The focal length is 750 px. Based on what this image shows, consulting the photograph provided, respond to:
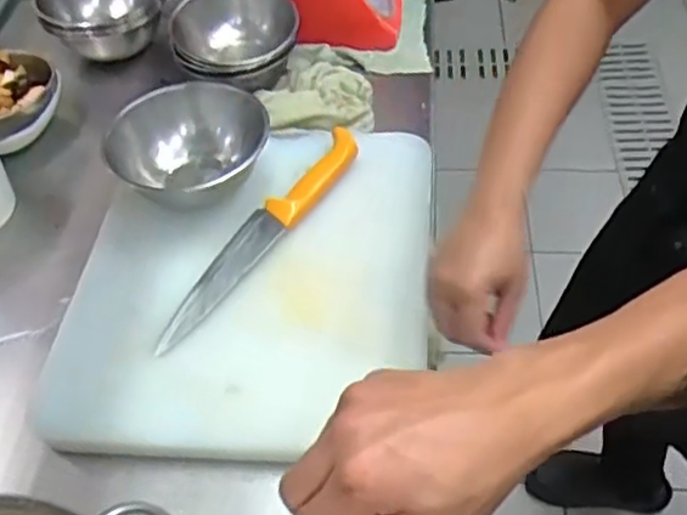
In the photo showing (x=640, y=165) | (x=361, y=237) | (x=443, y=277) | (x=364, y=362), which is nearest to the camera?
(x=443, y=277)

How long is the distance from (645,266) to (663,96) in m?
1.204

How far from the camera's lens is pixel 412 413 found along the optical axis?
1.111 feet

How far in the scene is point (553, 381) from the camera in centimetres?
34.8

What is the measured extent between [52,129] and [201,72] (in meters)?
0.222

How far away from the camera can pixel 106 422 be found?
61.9 centimetres

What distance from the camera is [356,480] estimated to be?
12.64 inches

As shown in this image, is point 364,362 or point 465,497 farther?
point 364,362

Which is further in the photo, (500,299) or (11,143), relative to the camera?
(11,143)

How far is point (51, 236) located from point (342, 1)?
474 millimetres

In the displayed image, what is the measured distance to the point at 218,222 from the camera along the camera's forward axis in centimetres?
76.7

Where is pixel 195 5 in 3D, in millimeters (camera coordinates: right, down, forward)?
(-181, -308, 922)

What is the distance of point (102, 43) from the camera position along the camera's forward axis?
3.259 feet

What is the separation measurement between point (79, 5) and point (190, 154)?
352 millimetres

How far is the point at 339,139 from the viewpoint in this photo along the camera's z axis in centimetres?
81.8

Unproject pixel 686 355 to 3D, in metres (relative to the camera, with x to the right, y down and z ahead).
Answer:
(0.163, 0.046, 0.358)

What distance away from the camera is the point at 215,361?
2.148 feet

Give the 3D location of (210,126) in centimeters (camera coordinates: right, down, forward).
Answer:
(-14.6, -14.4, 82.9)

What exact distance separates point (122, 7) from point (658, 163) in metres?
0.728

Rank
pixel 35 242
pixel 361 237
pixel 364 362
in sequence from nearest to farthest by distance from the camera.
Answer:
1. pixel 364 362
2. pixel 361 237
3. pixel 35 242

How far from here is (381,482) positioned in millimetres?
322

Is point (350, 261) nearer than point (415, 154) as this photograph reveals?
Yes

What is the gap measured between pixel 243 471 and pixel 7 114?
0.522 m
